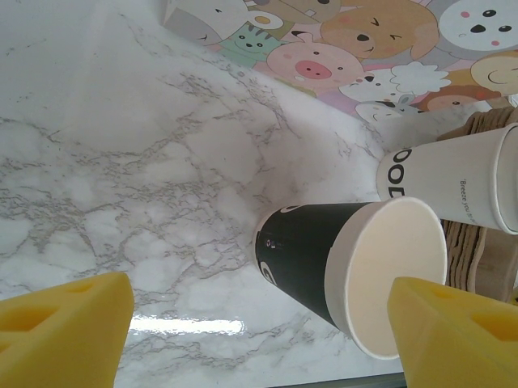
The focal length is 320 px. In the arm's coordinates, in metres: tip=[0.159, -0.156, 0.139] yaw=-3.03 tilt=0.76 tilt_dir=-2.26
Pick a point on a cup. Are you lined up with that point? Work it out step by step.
Cup: at (337, 256)
Going straight down, the gripper lands at: (148, 236)
Gap right in the image ~ 0.065 m
Gap up in the image ~ -0.001 m
Image right, in the arm's axes = (cos(yaw), sin(yaw)) = (cos(-3.03), sin(-3.03)) = (-0.994, -0.111)
Image up, in the arm's axes = (-sin(yaw), cos(yaw)) = (0.111, -0.994)
Move = gap right * image right + gap up * image up = 0.065 * (-0.994, -0.111) + (-0.001) * (0.111, -0.994) = (-0.065, -0.006) m
Target = tip + move = (0.159, -0.156) + (-0.065, -0.006) = (0.094, -0.162) m
Length of the move = sqrt((-0.065)**2 + (-0.006)**2) = 0.065 m
Lined up (within 0.02 m)? 0.065 >= 0.02, so no
